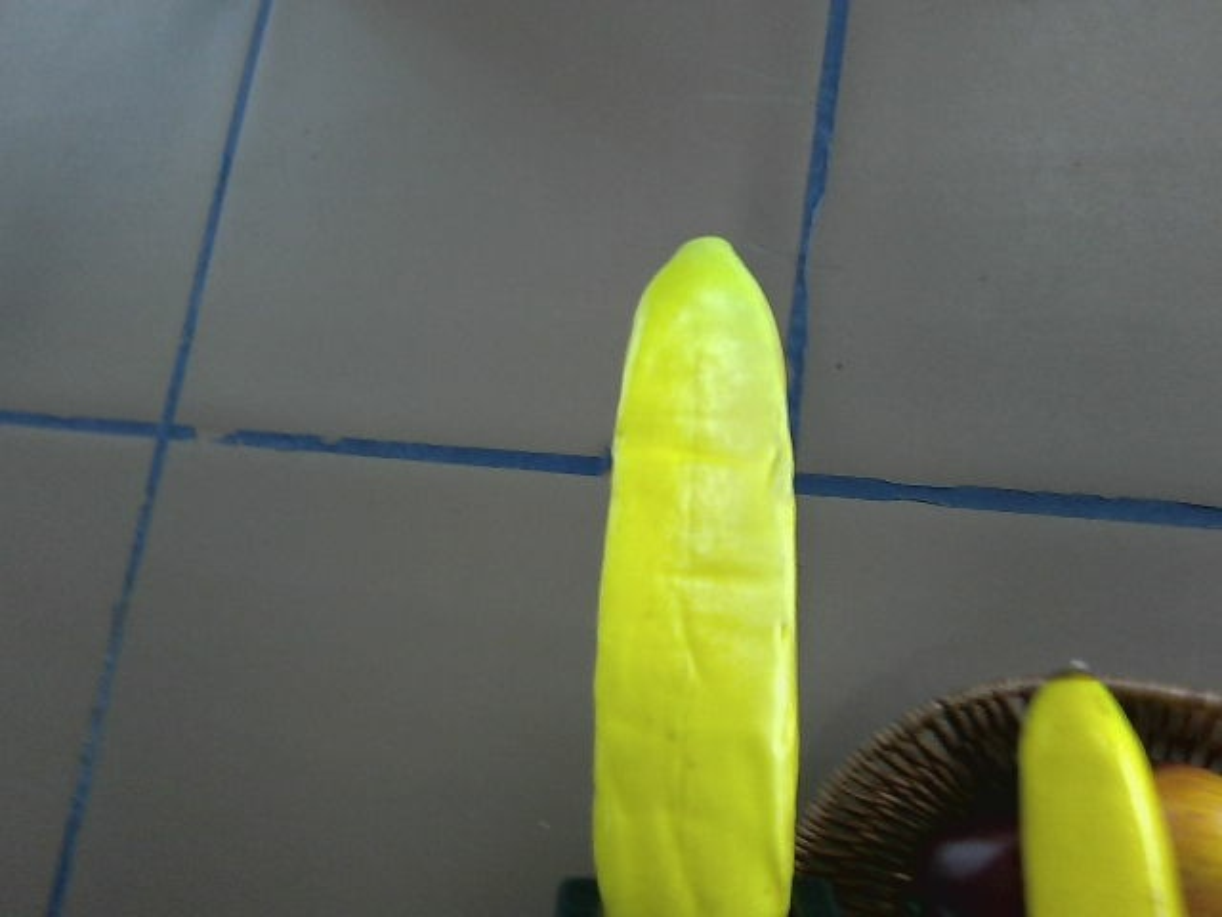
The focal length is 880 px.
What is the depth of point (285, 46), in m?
0.60
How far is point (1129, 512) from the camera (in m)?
0.36
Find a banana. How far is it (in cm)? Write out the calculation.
Location: (697, 658)
Opposite edges: (602, 577), (795, 577)
Size in the image = 795 − 602 = 193 px
Physical size ≈ 2.8 cm
Depth = focal length × physical size / size in the image = 880 × 2.8 / 193 = 12.8 cm
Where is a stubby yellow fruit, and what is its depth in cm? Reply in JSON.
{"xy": [1190, 791], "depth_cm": 29.2}
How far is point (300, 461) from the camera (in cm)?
52.2
